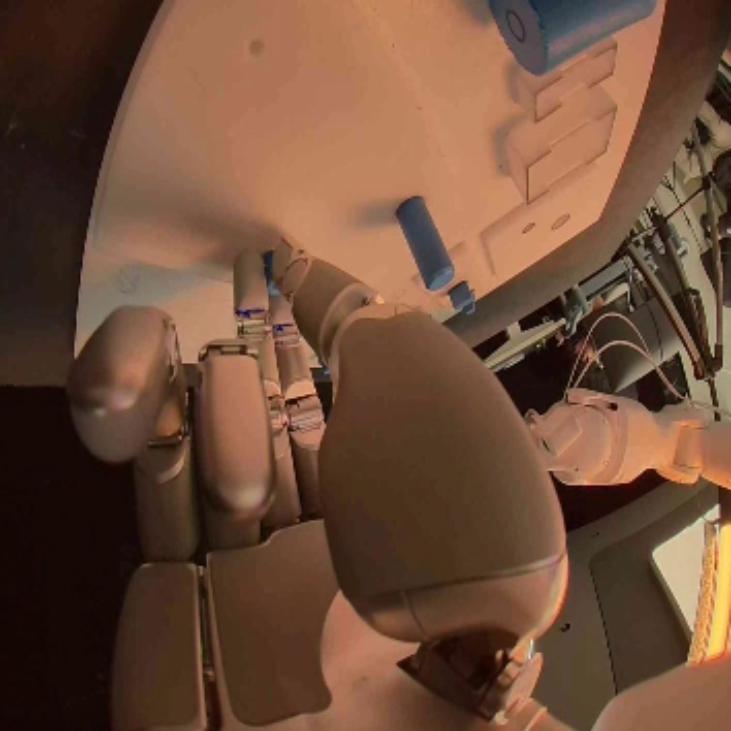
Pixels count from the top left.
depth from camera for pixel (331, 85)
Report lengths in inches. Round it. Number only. 3
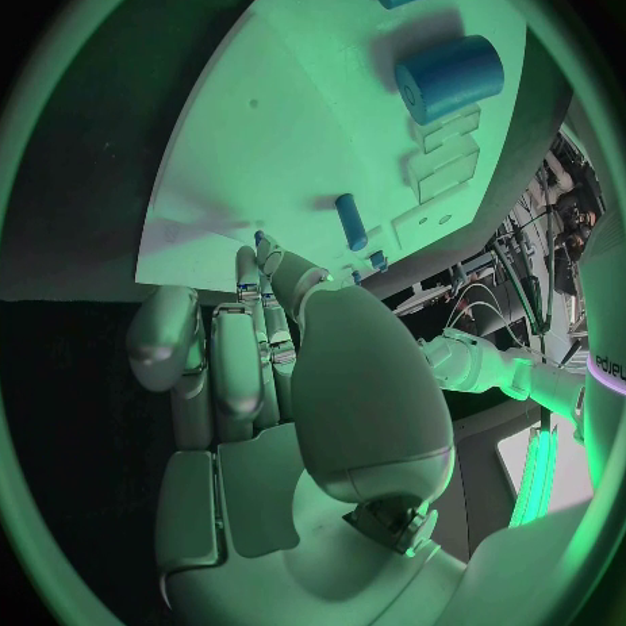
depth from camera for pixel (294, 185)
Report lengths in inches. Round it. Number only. 5
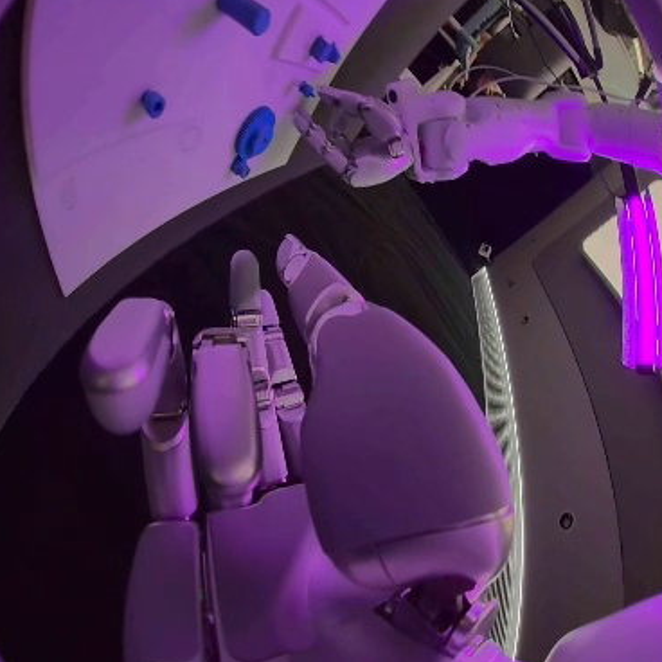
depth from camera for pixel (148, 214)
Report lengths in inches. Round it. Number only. 8
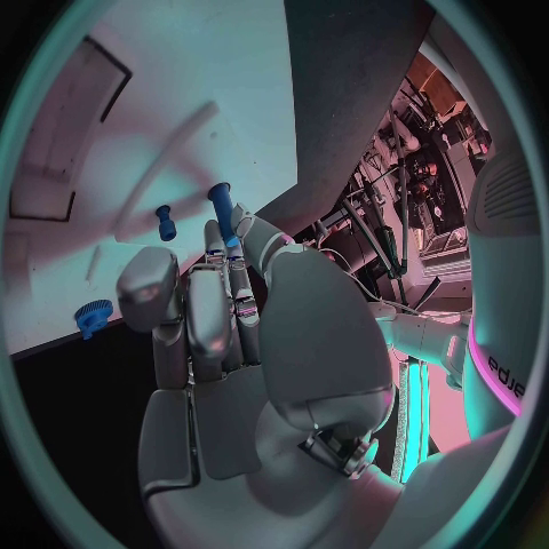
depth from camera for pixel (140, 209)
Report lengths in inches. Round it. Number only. 3
